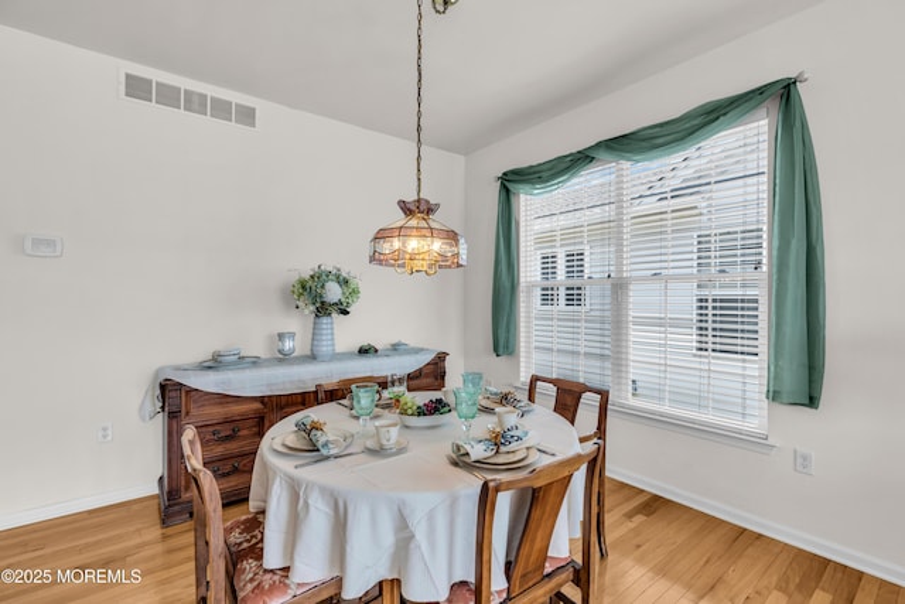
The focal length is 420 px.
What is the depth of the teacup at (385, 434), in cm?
153.7
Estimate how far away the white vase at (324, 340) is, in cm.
327.3
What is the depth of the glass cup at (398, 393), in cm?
208.6
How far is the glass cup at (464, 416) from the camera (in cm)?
169.0
